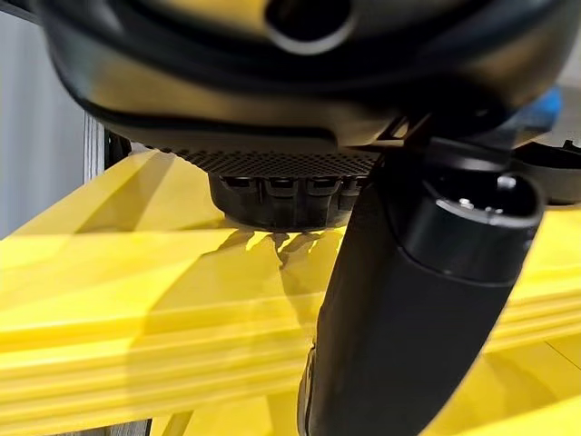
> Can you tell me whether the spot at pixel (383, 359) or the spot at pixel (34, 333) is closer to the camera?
The spot at pixel (383, 359)
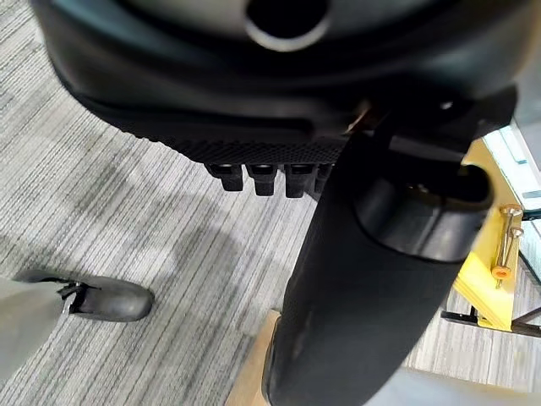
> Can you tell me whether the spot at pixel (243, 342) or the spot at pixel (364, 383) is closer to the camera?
The spot at pixel (364, 383)
